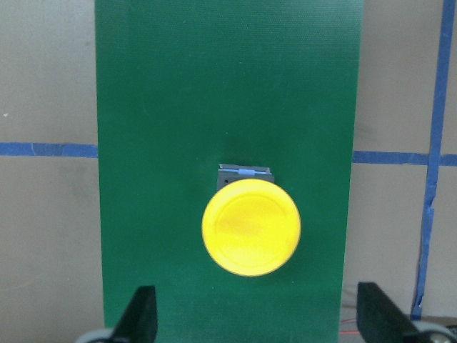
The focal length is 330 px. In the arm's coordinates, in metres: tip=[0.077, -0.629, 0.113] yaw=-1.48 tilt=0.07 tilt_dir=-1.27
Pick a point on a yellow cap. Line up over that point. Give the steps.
Yellow cap: pixel (250, 227)
Where the gripper would land: (244, 259)
Error right in the picture ≈ -0.002 m
Error up in the picture ≈ 0.032 m
Picture right, in the arm's axes = (cos(yaw), sin(yaw)) = (cos(-1.48), sin(-1.48)) = (0.091, -0.996)
Picture up, in the arm's axes = (-sin(yaw), cos(yaw)) = (0.996, 0.091)
Move = error right × picture right + error up × picture up = -0.002 × (0.091, -0.996) + 0.032 × (0.996, 0.091) = (0.032, 0.005) m
New position = tip + move = (0.077, -0.629) + (0.032, 0.005) = (0.109, -0.624) m
Length of the move = √(0.032² + 0.005²) = 0.032 m
Lined up before moving (within 0.02 m)? 0.032 ≥ 0.02, so no
